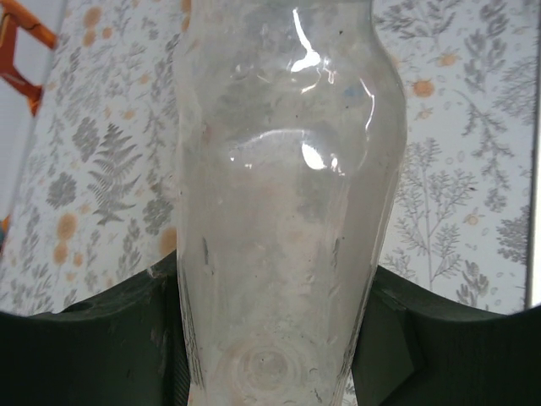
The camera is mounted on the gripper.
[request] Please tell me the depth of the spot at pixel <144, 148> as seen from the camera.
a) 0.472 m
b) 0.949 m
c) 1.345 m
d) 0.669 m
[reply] a
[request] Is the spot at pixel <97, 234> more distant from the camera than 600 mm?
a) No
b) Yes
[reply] a
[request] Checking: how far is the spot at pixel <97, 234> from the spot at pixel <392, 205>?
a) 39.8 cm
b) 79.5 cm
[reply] a
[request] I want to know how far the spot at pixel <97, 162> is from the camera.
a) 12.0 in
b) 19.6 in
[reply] b
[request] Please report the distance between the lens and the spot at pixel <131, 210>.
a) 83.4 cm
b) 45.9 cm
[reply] b
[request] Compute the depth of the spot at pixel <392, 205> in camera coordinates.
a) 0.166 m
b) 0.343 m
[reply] b
